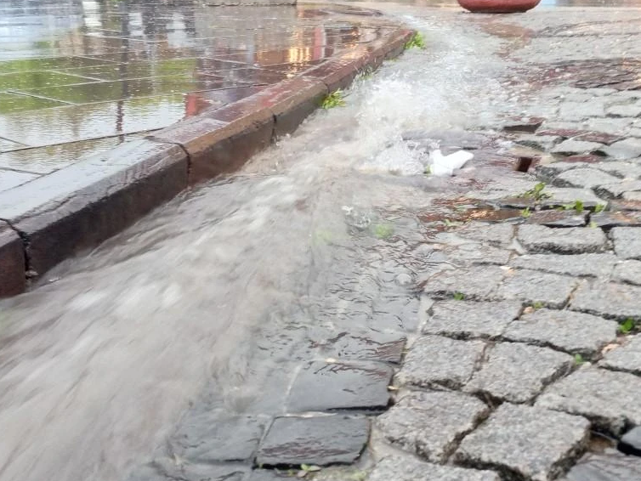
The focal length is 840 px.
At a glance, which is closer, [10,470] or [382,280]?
[10,470]

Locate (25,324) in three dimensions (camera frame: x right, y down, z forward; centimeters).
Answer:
(-89, 25, 250)

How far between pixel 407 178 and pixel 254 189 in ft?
2.44

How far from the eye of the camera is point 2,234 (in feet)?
8.59

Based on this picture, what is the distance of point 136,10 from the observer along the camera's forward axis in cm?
1162

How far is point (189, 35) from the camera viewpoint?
322 inches

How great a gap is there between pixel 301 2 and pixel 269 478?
41.0 ft

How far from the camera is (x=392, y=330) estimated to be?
2457mm

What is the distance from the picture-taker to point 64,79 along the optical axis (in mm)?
5317

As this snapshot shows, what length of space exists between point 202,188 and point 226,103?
3.21 ft

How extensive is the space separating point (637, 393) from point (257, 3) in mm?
11232

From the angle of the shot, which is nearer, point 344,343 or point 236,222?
point 344,343

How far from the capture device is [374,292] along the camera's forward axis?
2736 millimetres

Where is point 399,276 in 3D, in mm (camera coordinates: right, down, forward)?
(268, 124, 2858)

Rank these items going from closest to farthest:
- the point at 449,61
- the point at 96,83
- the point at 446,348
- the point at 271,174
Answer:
the point at 446,348 < the point at 271,174 < the point at 96,83 < the point at 449,61

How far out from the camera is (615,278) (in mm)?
2719

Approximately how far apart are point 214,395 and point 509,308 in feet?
3.13

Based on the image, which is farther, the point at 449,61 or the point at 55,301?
the point at 449,61

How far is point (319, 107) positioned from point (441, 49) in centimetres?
331

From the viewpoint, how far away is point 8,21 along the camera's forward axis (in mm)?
9318

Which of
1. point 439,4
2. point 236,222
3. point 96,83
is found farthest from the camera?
point 439,4

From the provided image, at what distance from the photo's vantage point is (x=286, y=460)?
5.98 feet

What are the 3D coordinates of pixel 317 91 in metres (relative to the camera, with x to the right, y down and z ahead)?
(-0.02, -0.93, 5.29)
